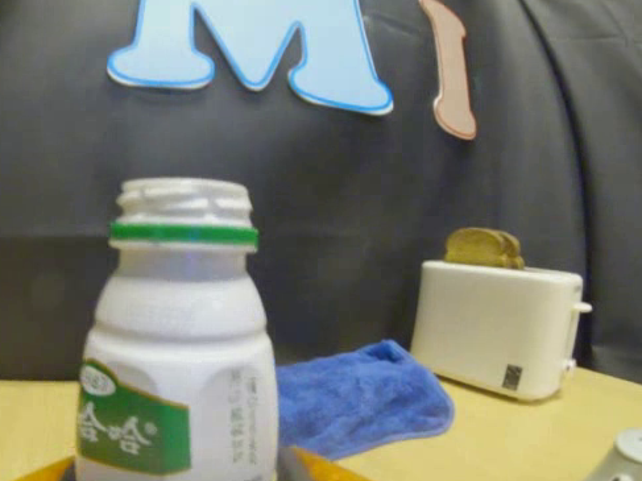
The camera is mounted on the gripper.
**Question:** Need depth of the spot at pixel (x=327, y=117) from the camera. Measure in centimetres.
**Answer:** 53.9 cm

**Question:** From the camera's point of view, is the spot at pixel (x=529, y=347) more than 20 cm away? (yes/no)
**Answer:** yes

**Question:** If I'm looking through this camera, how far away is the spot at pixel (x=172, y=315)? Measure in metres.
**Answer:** 0.092 m

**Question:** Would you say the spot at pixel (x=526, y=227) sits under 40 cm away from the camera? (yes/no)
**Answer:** no

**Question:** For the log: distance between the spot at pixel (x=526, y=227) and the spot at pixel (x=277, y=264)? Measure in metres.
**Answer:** 0.577 m

